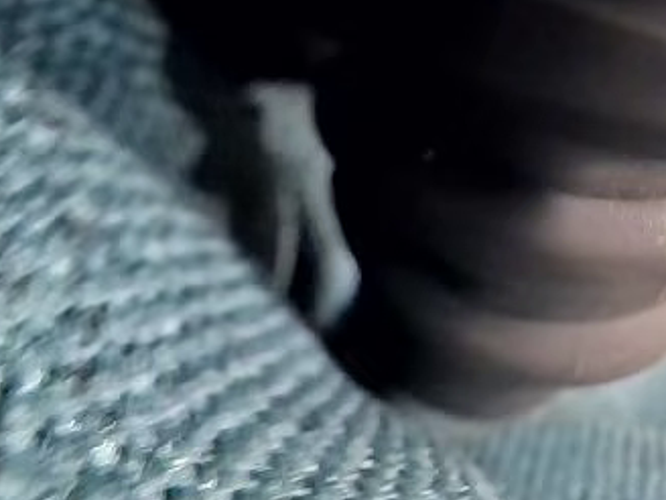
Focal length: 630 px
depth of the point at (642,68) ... 7.3 cm
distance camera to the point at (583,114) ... 7.6 cm
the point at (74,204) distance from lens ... 6.0 cm
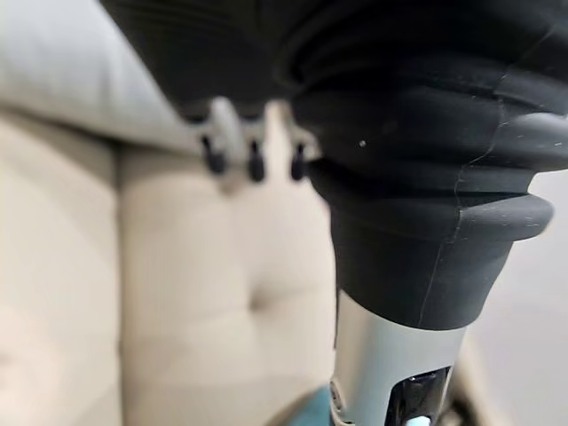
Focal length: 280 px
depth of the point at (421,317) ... 7.3 cm
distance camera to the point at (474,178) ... 5.8 cm
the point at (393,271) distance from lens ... 6.9 cm
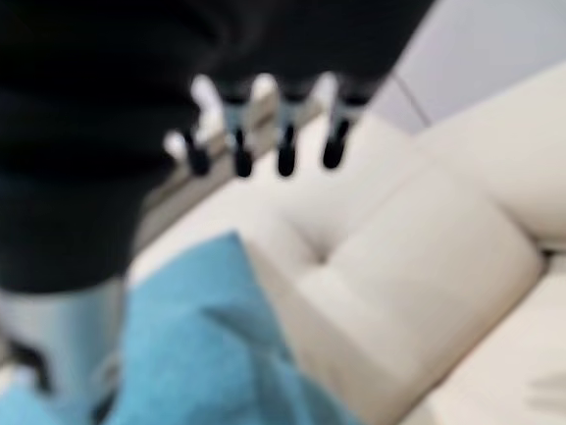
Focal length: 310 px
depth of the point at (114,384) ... 8.0 cm
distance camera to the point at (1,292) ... 5.6 cm
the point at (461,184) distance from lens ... 50.7 cm
